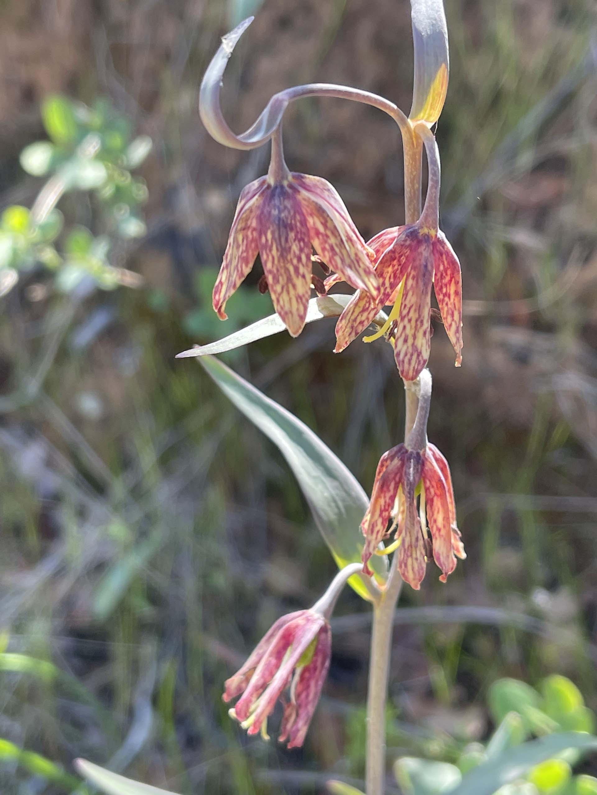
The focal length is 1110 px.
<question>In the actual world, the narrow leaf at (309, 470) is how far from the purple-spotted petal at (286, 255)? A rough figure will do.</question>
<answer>That's roughly 2 inches.</answer>
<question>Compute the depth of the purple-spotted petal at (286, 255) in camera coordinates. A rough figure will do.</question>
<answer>Roughly 6 inches from the viewpoint.</answer>
